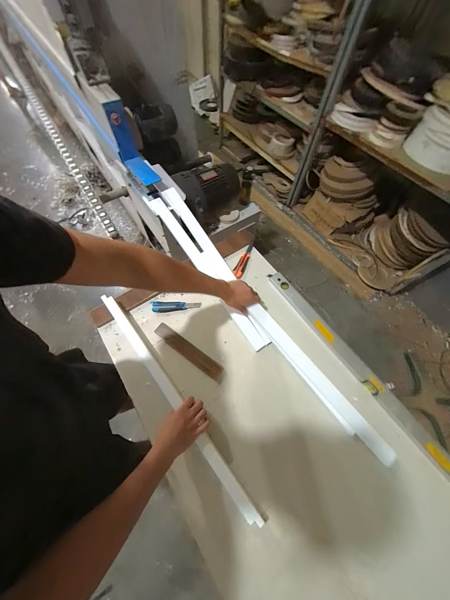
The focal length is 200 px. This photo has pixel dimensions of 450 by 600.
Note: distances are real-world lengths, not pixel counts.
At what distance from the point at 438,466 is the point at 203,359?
713 millimetres

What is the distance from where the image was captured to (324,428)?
60.5cm

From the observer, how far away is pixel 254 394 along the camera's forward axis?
657 millimetres

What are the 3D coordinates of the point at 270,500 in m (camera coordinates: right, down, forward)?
(0.124, 0.553, 0.563)

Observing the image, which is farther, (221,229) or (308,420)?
(221,229)

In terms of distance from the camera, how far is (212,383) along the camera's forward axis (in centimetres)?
66.0

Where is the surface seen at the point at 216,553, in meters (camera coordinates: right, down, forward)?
(-0.021, 0.597, 0.481)

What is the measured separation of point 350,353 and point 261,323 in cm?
31.8

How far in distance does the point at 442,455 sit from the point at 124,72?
1.791 metres

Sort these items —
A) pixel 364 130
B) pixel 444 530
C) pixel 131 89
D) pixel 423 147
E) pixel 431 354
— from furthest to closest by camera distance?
pixel 431 354, pixel 364 130, pixel 423 147, pixel 131 89, pixel 444 530

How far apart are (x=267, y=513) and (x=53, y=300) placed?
1868 millimetres

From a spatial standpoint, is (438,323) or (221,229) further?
(438,323)

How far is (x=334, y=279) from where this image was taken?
177.1 cm

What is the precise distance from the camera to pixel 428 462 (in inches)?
21.97

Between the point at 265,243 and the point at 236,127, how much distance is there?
1440 millimetres

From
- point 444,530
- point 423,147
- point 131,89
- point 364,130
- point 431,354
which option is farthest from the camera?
point 431,354

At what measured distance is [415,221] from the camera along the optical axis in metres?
1.495

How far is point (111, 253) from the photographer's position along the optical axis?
36.3 cm

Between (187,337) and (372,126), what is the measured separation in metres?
1.728

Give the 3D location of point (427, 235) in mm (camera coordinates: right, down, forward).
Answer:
(1473, -469, 1483)

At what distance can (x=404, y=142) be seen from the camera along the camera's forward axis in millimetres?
1227

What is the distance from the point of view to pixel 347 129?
1.360m

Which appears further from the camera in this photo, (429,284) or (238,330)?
(429,284)
